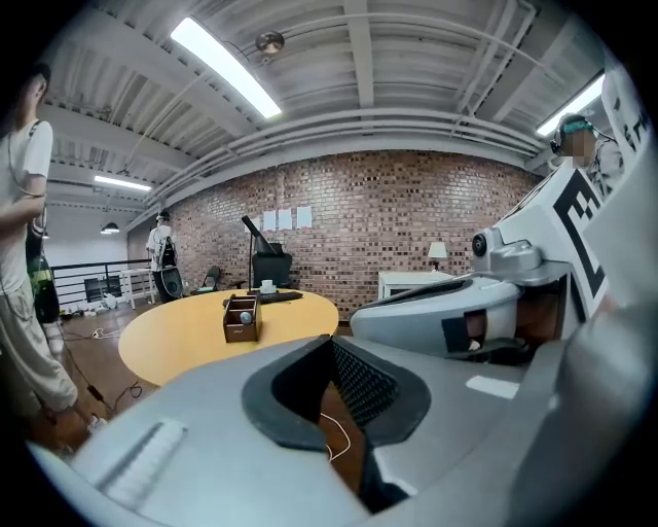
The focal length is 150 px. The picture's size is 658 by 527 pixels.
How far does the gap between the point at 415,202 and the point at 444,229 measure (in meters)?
0.507

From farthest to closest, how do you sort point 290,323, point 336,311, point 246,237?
point 246,237
point 336,311
point 290,323

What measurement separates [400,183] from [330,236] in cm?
115.1

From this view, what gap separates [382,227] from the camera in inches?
73.39

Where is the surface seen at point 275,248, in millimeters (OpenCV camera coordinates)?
(-653, -159, 1823)

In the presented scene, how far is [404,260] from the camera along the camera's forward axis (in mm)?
1830

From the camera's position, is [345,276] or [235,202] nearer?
[345,276]

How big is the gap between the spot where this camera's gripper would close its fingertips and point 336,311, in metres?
0.617

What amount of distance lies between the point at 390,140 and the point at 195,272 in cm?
426.9

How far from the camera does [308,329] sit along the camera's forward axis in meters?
0.520

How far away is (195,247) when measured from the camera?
266.1 centimetres

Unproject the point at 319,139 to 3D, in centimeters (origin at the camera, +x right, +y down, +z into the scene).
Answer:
(-14.0, -181.8, 195.2)

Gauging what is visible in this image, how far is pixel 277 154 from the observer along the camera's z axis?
2116mm

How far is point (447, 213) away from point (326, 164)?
176.2 centimetres

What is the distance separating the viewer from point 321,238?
2.043 m

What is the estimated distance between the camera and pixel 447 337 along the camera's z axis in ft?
0.234

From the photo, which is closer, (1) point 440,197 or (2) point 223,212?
(1) point 440,197

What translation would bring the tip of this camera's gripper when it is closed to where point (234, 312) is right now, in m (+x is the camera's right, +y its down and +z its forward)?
(-0.321, 0.116, 0.348)

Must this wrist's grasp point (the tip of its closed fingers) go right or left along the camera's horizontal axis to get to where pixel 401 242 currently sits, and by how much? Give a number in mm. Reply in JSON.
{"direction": "right", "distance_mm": 901}

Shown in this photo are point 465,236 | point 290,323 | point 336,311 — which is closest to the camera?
point 290,323

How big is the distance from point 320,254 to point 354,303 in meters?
0.789

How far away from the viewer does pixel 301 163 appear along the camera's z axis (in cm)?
204.2

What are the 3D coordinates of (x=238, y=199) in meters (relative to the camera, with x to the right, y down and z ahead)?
(-1.547, -1.068, 2.322)

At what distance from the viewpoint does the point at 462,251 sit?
5.413 feet

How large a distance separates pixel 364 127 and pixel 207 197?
10.048 ft

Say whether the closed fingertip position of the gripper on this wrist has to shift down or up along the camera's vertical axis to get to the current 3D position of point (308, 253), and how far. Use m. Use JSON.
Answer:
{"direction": "up", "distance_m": 0.162}
